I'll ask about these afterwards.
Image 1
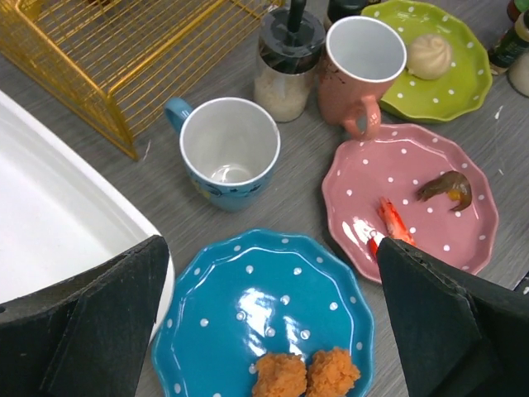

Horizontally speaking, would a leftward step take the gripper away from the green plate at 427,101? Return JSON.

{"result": true}

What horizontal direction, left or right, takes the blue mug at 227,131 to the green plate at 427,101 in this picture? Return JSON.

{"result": "right"}

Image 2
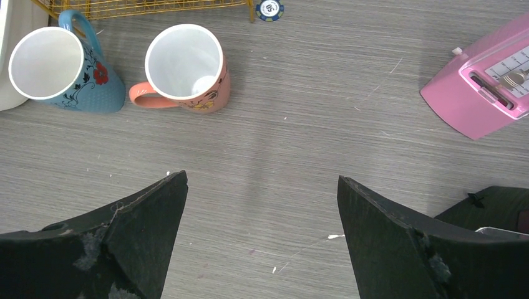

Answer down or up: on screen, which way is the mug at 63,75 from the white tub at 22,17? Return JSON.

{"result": "down"}

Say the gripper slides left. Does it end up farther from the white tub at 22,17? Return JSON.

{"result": false}

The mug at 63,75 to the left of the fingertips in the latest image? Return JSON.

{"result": true}

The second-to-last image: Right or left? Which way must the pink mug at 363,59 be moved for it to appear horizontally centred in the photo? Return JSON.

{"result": "left"}

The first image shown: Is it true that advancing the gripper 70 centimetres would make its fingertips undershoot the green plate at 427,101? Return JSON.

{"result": false}

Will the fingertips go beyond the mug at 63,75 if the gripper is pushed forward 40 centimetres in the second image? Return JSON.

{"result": true}

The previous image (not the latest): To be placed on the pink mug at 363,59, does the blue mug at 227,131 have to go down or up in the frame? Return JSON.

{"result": "up"}

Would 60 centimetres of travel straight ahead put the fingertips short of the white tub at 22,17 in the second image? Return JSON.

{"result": false}

